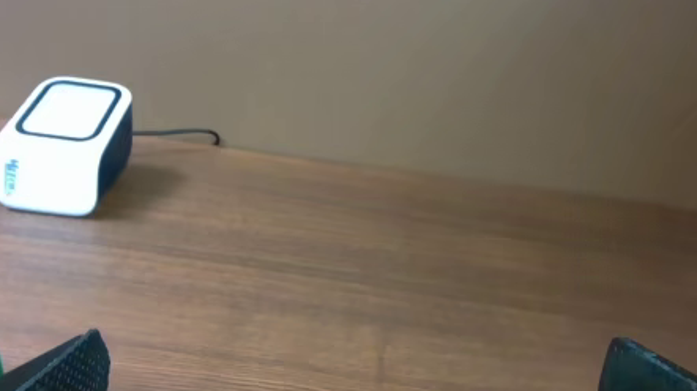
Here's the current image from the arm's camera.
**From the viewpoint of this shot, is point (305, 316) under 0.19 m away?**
no

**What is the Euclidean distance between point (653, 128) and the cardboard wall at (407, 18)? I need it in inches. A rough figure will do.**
roughly 14 in

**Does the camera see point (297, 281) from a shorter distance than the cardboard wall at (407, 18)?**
yes

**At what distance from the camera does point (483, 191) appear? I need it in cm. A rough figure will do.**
roughly 64 cm

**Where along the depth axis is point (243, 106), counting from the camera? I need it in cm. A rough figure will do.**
roughly 61 cm

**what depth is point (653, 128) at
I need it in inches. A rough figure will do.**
roughly 25 in

